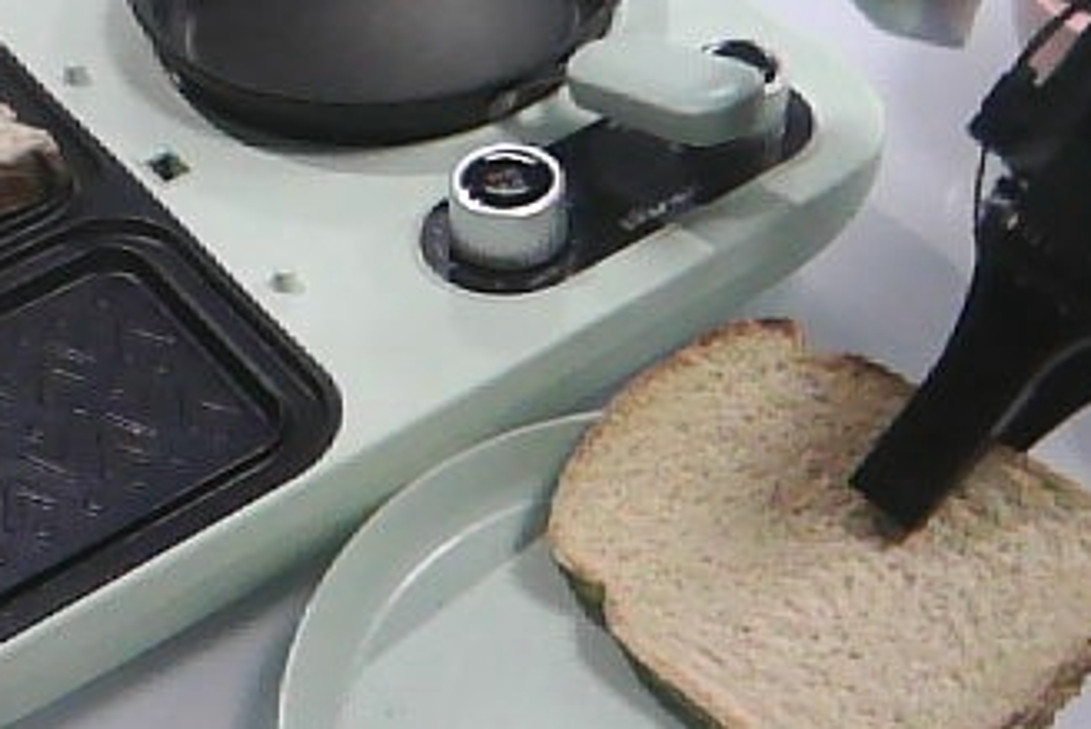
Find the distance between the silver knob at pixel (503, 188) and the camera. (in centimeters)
45.5 centimeters
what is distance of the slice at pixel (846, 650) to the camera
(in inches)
15.9 inches
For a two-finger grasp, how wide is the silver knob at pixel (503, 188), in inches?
1.3 inches
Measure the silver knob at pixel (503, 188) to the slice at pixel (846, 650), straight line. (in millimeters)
158 millimeters
